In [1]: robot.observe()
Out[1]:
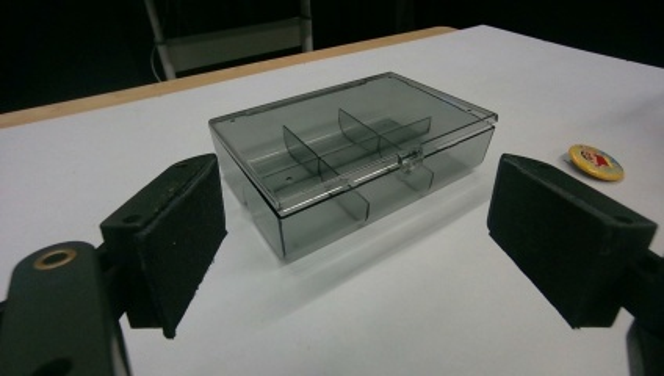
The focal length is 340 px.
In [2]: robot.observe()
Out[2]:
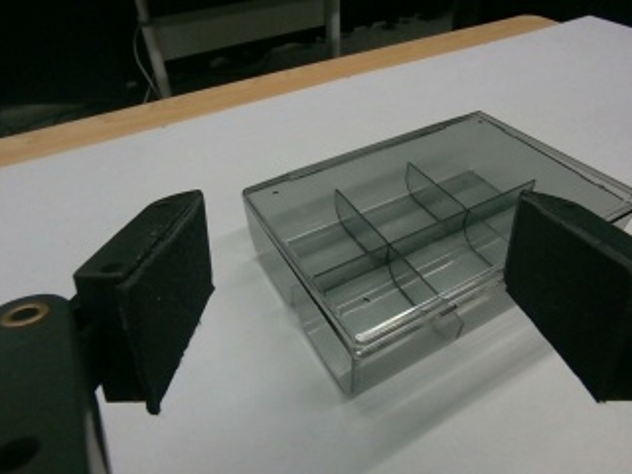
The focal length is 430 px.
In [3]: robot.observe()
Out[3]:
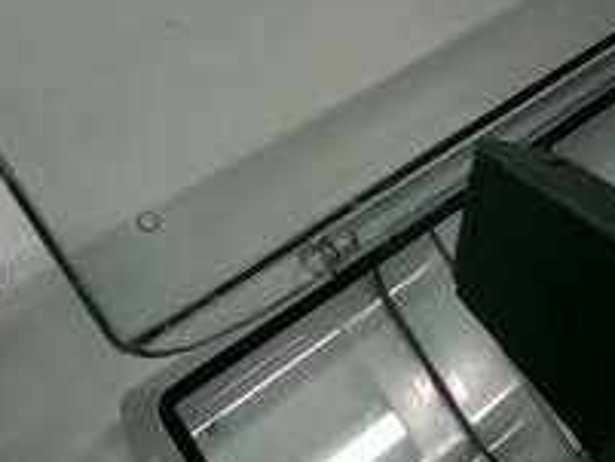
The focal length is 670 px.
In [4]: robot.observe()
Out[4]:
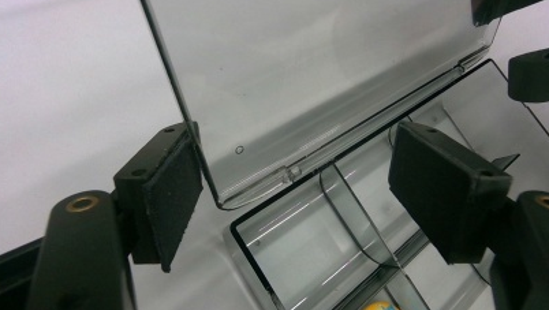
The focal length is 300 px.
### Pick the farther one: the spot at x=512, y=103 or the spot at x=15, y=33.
The spot at x=512, y=103.

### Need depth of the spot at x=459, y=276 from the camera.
176mm.

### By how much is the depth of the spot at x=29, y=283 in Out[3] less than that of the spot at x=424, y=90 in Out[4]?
36mm.

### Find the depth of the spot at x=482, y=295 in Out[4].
178mm.

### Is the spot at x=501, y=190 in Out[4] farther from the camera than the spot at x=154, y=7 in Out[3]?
No.

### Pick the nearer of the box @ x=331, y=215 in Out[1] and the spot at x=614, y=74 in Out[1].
The box @ x=331, y=215 in Out[1].

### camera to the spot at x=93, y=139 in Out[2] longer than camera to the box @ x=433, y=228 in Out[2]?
Yes.

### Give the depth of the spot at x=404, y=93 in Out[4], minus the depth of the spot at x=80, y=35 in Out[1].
-1293mm.

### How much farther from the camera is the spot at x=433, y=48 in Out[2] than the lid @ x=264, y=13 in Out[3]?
429mm.

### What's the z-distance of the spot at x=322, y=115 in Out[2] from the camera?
410mm.

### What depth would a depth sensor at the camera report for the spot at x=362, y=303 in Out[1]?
191mm.

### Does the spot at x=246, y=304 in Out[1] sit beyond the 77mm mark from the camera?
Yes.

